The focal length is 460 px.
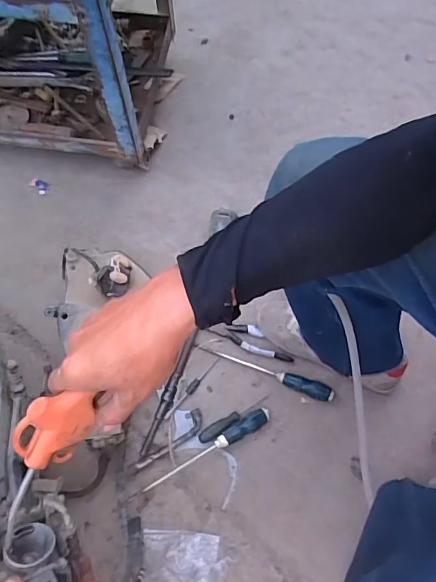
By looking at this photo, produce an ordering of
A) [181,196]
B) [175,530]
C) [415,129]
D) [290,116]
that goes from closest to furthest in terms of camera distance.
[415,129] → [175,530] → [181,196] → [290,116]

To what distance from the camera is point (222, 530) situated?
72.8 centimetres

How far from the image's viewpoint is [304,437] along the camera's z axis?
2.559ft

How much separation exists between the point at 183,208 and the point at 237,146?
19.1cm

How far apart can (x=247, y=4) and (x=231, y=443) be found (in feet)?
3.59

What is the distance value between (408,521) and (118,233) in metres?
0.70

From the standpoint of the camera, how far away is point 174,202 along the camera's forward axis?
3.138 feet

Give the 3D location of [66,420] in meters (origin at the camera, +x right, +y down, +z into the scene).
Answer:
(-0.125, 0.107, 0.379)

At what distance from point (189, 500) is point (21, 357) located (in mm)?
398

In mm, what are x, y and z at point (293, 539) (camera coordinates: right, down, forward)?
(119, 389, 718)

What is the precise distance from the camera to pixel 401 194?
34.2 cm

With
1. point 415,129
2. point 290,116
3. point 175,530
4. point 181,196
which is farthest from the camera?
point 290,116

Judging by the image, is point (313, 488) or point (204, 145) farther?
point (204, 145)

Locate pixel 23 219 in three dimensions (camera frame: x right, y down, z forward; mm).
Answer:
(-401, -148, 945)

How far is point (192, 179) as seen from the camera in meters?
0.98

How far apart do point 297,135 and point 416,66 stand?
1.294 ft

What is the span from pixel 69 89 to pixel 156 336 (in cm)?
80.4

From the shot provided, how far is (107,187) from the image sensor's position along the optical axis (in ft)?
3.21

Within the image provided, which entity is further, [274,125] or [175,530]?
[274,125]

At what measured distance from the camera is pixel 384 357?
698mm

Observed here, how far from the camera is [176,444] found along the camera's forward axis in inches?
30.63

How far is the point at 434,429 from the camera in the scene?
761 mm

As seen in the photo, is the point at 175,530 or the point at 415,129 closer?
the point at 415,129
